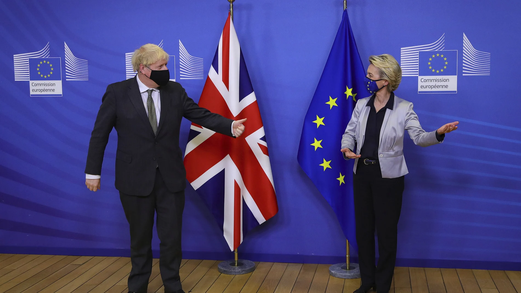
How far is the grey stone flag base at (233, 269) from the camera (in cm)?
315.6
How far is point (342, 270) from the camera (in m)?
3.041
